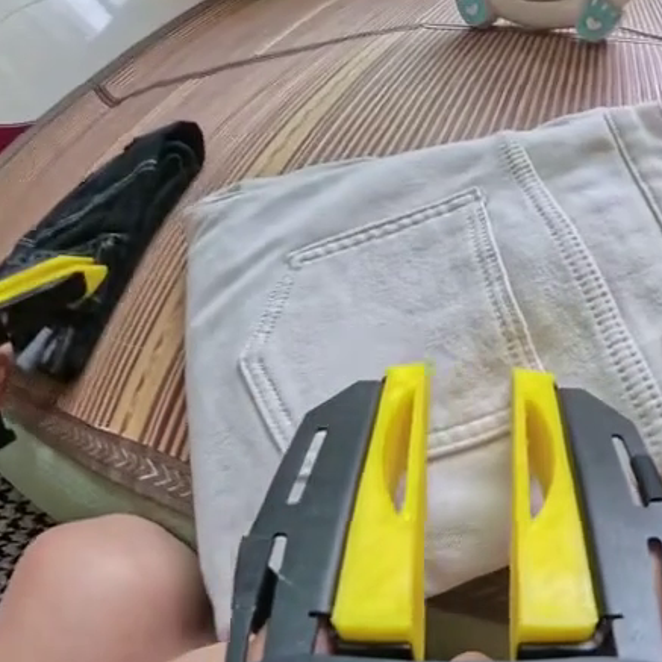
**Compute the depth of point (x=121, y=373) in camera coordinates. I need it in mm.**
About 401 millimeters.

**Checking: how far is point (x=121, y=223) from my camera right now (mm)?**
Roughly 481 millimeters.

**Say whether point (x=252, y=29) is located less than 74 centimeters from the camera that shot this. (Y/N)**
N.

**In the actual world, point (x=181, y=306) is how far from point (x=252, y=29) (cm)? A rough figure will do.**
It comes to 107 centimeters.

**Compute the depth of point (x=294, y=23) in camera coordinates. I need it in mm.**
966 millimeters or so.

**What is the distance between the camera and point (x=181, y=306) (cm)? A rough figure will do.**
Point (x=181, y=306) sits about 41 centimeters away.

